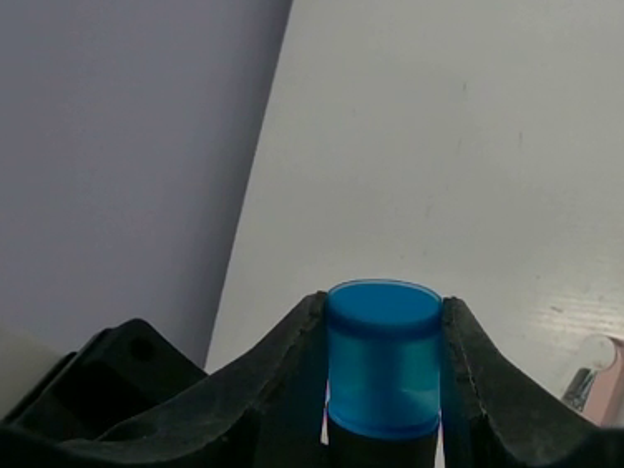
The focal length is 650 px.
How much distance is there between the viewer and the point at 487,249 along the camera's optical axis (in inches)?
21.47

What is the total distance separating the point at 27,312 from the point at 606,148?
585mm

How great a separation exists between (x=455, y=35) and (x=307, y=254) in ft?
0.90

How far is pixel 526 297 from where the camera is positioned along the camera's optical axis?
508 mm

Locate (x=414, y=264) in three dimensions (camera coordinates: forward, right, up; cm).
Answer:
(60.0, 9.5, -2.8)

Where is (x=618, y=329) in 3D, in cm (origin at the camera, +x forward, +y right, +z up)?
(44.8, 22.2, -7.0)

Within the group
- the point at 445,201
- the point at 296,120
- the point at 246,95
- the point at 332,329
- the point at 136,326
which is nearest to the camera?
the point at 332,329

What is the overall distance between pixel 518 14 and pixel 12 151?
0.51 m

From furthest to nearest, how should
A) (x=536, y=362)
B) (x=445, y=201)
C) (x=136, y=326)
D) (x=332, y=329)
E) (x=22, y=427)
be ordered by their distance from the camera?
(x=445, y=201) > (x=536, y=362) > (x=136, y=326) > (x=22, y=427) > (x=332, y=329)

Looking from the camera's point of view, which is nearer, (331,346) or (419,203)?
(331,346)

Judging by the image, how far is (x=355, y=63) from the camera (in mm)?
723

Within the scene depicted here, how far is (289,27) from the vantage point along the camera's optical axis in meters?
0.83

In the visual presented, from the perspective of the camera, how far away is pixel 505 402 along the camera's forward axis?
8.4 centimetres

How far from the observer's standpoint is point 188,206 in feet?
2.70

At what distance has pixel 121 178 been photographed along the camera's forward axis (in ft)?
2.52

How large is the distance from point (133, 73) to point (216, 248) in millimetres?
229

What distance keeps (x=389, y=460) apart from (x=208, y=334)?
0.71 metres

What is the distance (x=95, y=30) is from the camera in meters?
0.74

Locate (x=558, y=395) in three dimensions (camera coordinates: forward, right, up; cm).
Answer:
(47.0, 18.5, -12.2)

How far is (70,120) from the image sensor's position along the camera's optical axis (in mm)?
727

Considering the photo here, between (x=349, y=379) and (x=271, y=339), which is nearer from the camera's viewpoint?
(x=271, y=339)

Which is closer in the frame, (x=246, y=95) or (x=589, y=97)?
(x=589, y=97)

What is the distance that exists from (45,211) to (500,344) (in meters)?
0.48
